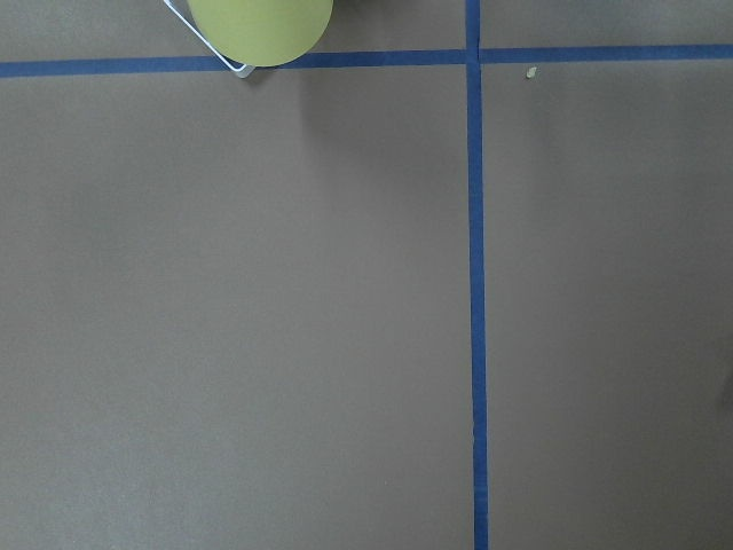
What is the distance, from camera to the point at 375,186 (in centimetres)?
36.7

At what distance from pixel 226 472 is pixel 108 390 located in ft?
0.33

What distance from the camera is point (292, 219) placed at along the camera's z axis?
368 millimetres

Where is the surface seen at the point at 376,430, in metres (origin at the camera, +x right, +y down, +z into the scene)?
(0.007, 0.108, 0.378)

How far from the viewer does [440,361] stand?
0.38m

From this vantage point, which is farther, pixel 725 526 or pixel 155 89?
pixel 725 526

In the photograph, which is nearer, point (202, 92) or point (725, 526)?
point (202, 92)

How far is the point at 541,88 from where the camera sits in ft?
1.20

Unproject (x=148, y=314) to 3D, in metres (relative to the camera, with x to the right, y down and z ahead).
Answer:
(-0.152, 0.025, 0.371)

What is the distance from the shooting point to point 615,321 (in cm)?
37.5

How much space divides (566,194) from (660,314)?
10.8 centimetres

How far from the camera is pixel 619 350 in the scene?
1.234ft

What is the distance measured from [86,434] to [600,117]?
422 millimetres

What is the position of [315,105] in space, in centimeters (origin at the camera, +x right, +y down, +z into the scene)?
(-3.5, -11.7, 36.3)

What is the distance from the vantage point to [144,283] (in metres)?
0.37

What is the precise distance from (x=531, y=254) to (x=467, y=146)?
0.287 ft

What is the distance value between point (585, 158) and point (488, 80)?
0.09m

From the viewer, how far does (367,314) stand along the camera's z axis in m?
0.37

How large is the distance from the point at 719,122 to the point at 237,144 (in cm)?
33.3

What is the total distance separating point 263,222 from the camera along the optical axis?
1.206ft
